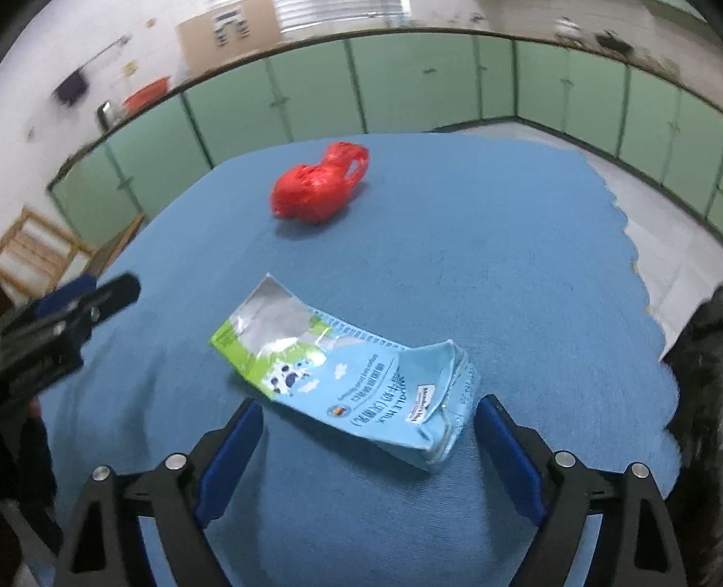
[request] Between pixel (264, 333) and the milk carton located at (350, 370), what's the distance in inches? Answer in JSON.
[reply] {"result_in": 1.8}
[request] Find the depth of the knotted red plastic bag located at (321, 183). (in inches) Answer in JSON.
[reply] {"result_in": 8.2}
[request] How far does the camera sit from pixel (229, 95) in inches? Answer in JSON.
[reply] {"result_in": 44.8}
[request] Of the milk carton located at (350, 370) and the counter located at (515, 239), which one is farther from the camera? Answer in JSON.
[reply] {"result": "counter"}
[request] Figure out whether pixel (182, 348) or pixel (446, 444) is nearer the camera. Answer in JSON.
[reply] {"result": "pixel (446, 444)"}
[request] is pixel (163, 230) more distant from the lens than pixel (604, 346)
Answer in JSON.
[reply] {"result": true}
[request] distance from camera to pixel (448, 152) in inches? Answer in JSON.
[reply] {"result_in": 11.6}
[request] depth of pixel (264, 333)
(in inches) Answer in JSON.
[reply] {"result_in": 5.3}
